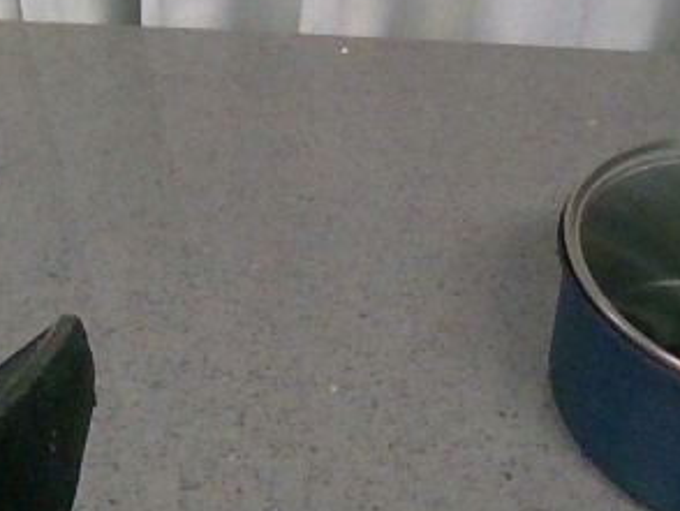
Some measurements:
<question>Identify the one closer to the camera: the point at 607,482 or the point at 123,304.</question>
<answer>the point at 607,482</answer>
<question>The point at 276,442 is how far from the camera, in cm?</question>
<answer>around 40.1 centimetres</answer>
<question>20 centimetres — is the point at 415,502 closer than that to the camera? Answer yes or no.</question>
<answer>no</answer>
